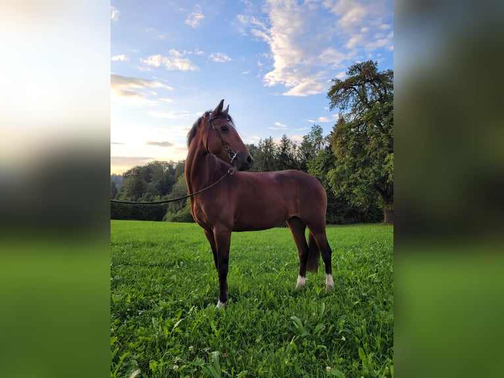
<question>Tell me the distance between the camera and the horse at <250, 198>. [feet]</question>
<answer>10.0 ft.</answer>
